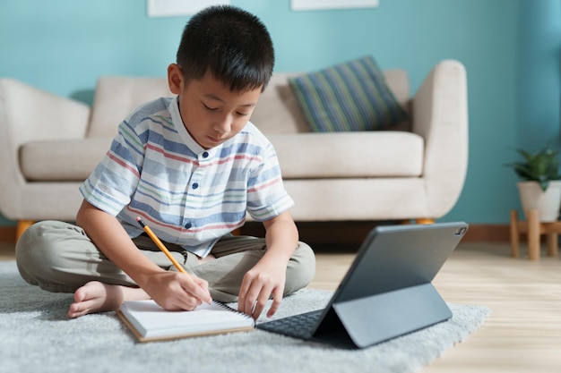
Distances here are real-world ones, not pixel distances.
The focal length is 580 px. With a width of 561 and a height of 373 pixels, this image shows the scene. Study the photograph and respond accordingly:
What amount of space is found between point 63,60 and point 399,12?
4.90ft

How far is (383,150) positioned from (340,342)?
3.89 ft

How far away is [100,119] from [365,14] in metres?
1.20

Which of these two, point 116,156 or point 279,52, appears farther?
point 279,52

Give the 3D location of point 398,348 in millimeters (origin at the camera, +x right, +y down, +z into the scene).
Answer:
(138, 191, 682)

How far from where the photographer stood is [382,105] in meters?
2.19

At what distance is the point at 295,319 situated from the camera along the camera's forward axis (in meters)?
0.80

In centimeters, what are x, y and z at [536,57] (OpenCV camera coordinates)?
(104, -52, 235)

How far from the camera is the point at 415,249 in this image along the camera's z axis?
73 cm

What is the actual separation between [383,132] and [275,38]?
88 cm

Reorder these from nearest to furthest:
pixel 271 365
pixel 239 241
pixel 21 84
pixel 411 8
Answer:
pixel 271 365 < pixel 239 241 < pixel 21 84 < pixel 411 8

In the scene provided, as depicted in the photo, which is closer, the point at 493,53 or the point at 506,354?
the point at 506,354

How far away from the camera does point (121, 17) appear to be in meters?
2.57

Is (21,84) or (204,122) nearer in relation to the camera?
(204,122)

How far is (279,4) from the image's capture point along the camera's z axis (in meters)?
2.51

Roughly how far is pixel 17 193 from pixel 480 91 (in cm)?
181

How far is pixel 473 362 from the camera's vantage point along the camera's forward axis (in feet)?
2.17

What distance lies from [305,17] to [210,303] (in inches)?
75.2

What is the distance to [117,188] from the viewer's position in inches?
36.4

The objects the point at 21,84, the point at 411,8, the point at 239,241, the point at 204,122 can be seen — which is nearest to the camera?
the point at 204,122

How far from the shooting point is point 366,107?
7.13ft

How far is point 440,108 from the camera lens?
1.85 meters

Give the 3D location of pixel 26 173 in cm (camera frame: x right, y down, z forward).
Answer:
(-84, -4, 192)
